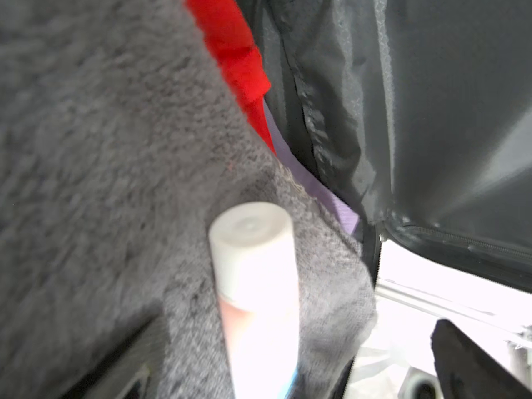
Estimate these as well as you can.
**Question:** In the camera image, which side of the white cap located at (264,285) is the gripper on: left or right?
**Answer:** right

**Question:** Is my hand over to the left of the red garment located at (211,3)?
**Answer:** No

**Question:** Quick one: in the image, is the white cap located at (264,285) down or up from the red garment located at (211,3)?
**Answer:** down

